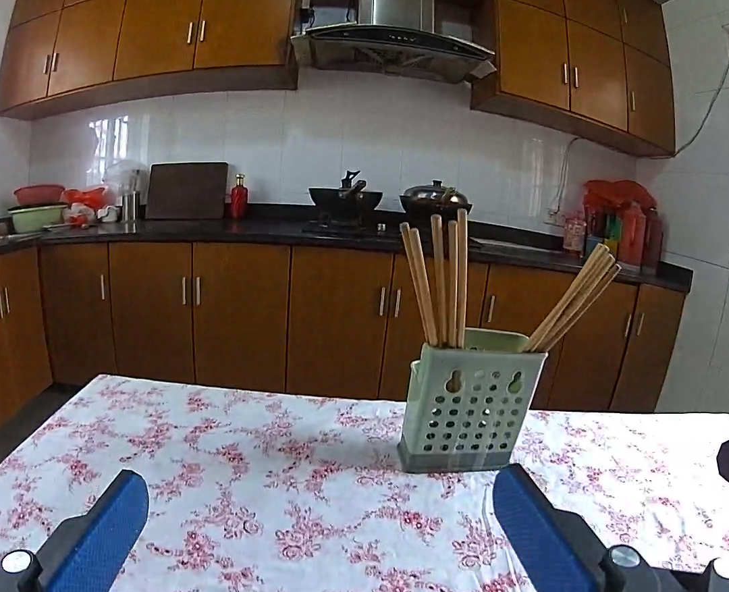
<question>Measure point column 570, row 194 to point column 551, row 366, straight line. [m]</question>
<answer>1.01 meters</answer>
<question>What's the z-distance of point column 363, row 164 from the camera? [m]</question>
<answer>1.95 meters</answer>
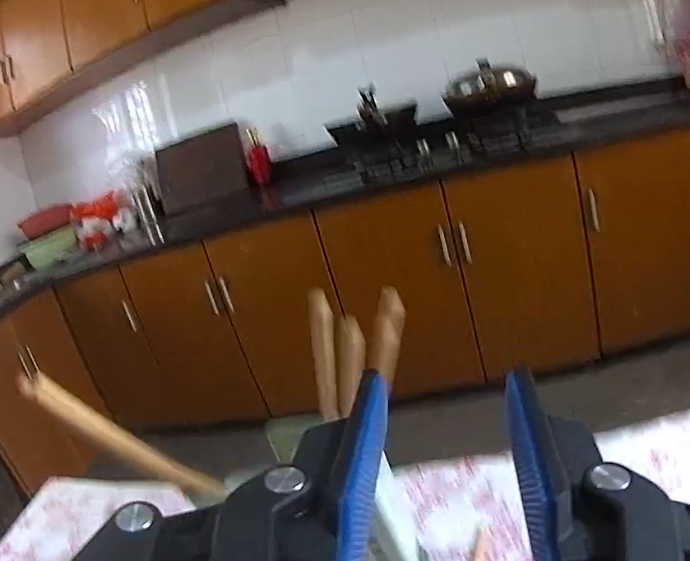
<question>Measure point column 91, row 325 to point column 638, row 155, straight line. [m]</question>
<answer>1.90 meters</answer>
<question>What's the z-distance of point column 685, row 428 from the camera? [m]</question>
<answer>0.37 meters</answer>
